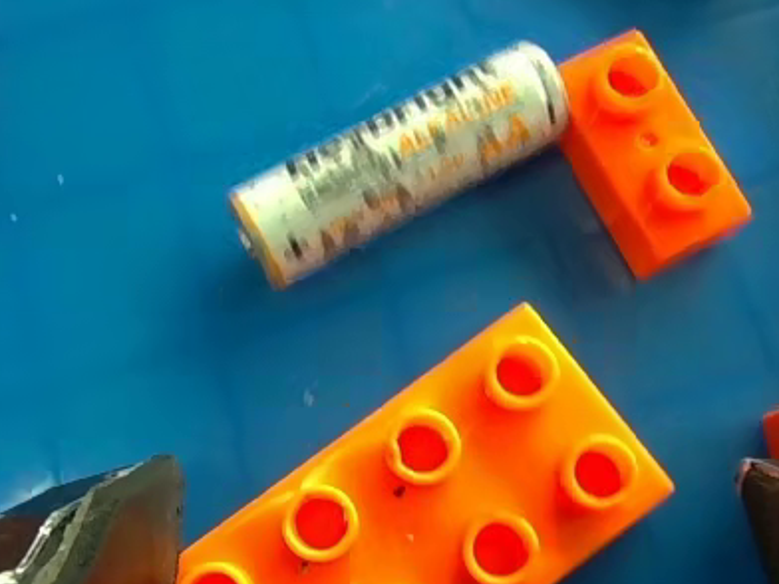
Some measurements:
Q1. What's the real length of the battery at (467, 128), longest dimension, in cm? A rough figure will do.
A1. Around 5 cm.

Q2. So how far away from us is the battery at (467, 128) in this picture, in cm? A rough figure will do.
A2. Around 10 cm.

